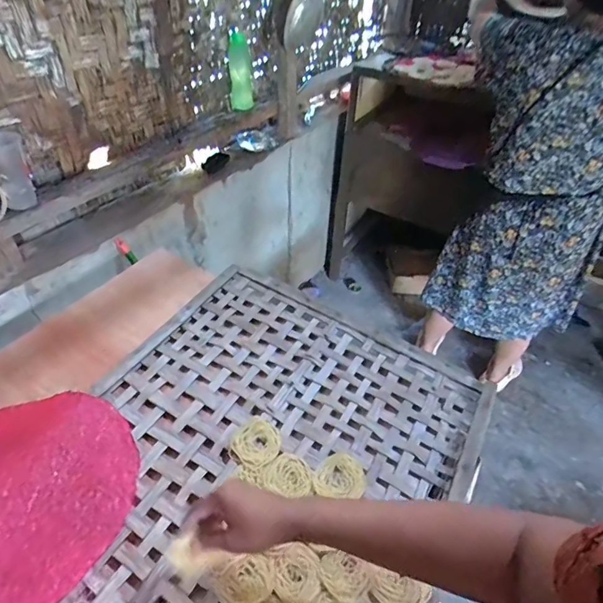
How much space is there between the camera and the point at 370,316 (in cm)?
215.3

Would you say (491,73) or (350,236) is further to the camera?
(350,236)

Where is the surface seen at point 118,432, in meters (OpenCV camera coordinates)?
(-0.288, 0.206, 0.704)

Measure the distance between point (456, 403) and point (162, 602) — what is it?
540 millimetres

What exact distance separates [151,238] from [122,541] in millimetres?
832

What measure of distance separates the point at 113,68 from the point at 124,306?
0.59 m

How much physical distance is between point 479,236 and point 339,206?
0.89 metres

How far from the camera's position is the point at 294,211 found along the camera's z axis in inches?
72.31

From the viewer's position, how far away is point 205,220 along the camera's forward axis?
4.477 feet

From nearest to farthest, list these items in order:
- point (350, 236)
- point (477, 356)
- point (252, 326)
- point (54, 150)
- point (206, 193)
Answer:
point (252, 326), point (54, 150), point (206, 193), point (477, 356), point (350, 236)

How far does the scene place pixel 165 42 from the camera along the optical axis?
3.871 ft

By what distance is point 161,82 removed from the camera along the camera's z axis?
1.23 meters

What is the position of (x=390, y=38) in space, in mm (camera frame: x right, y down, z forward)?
(431, -1271, 2164)

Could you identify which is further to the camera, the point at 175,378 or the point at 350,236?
the point at 350,236

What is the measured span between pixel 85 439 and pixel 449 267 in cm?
121.5

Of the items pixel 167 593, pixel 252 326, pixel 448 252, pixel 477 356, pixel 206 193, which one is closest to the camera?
pixel 167 593

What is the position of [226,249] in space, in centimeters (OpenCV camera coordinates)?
(-25.0, -17.2, 148.5)

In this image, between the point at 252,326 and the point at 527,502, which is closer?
the point at 252,326

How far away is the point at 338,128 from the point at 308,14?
51.9cm

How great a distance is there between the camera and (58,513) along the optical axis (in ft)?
1.99

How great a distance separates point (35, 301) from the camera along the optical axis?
98.2 centimetres

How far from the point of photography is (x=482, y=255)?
1.40m

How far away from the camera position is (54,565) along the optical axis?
0.56m
